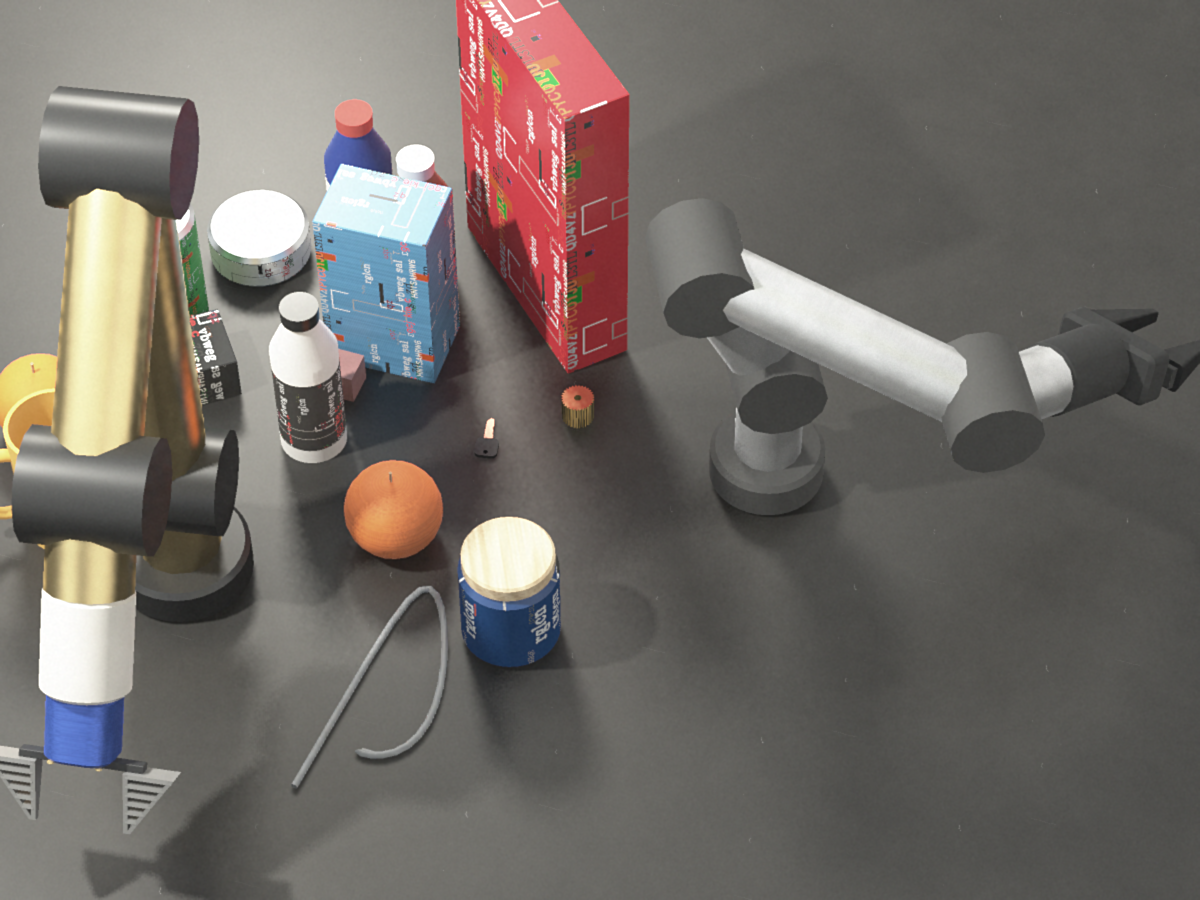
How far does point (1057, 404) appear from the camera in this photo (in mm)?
2233

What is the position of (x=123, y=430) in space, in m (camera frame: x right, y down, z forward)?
(-0.316, -0.013, 2.024)

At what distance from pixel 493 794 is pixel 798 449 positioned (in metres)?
0.374

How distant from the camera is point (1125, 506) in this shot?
7.891 feet

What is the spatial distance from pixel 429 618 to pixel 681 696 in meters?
0.205

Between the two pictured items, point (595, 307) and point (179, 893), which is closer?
point (179, 893)

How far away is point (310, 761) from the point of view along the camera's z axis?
2250 millimetres

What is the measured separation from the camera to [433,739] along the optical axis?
2.267 m

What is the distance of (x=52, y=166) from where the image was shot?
2001mm

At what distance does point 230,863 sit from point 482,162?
629 mm

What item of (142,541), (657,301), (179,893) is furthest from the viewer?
(657,301)

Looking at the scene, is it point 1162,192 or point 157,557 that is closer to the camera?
point 157,557

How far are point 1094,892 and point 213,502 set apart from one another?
69.7 centimetres

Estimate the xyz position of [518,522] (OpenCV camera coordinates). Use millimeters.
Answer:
(-61, 54, 2272)

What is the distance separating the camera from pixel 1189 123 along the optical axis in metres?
2.674

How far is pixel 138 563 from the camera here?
232.7cm

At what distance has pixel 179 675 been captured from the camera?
2.304 meters
